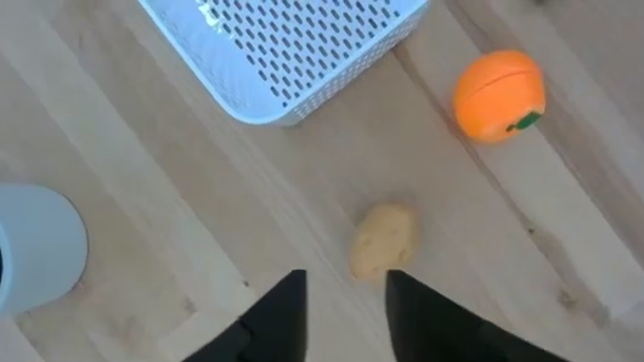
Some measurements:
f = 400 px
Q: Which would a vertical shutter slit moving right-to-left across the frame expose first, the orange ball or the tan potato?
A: The orange ball
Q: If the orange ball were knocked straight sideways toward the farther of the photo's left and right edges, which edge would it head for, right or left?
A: Left
